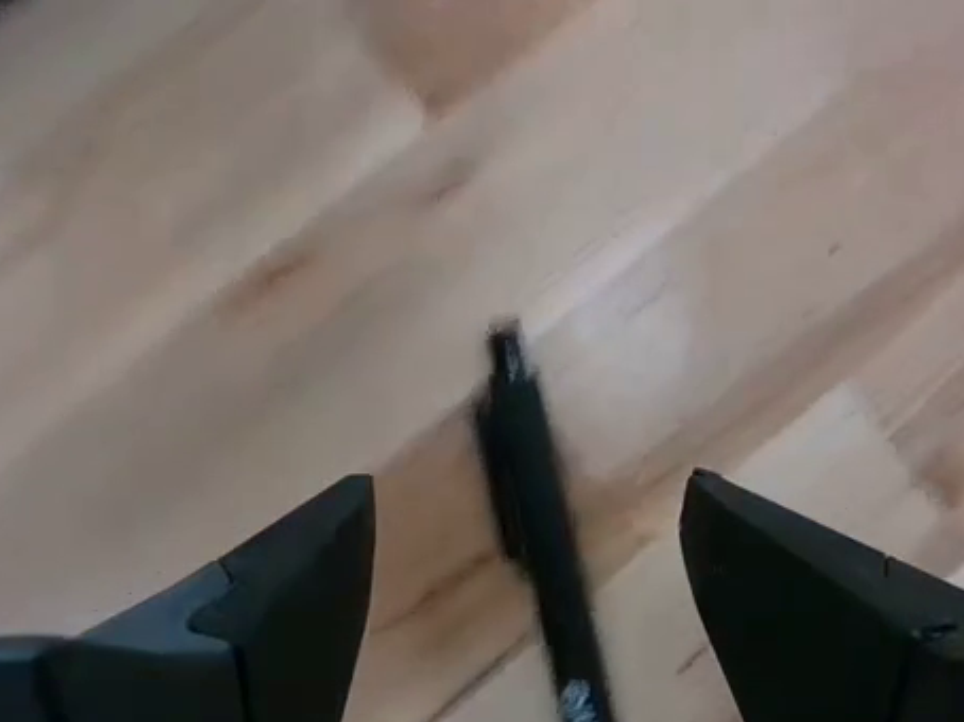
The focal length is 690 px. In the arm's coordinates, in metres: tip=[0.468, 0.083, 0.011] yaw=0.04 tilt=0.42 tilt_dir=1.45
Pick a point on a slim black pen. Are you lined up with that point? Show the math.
Slim black pen: at (514, 436)
Spot straight below the gripper: (527, 499)
Offset right in the picture ≈ -0.003 m
Offset up in the picture ≈ 0.011 m
Picture right, in the arm's axes = (cos(yaw), sin(yaw)) = (cos(0.04), sin(0.04)) = (0.999, 0.040)
Picture up, in the arm's axes = (-sin(yaw), cos(yaw)) = (-0.040, 0.999)
Move = offset right · picture right + offset up · picture up = -0.003 · (0.999, 0.040) + 0.011 · (-0.040, 0.999) = (-0.003, 0.011) m
New position = tip + move = (0.468, 0.083) + (-0.003, 0.011) = (0.465, 0.094) m
Distance to move = √((-0.003)² + 0.011²) = 0.011 m
Lined up (within 0.02 m)? 0.011 < 0.02, so yes
